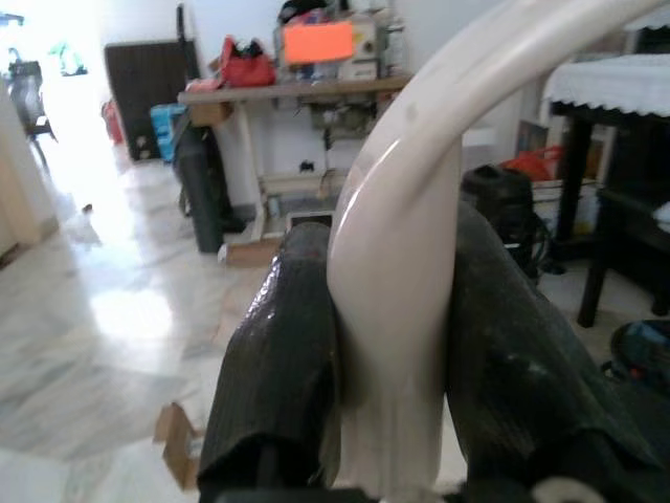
**Determine whether pixel (443, 282) is positioned at a distance of less than 3.7cm from the camera.**
no

**Is pixel (168, 454) or is pixel (131, 430) the farther one from the camera?**
pixel (131, 430)

**At what distance from the camera does pixel (570, 26) appear?**
8.2cm

**Is pixel (162, 414) nearer the camera than pixel (644, 484) is?**
no

**What's the range from the camera to pixel (486, 488)?**
9.2cm

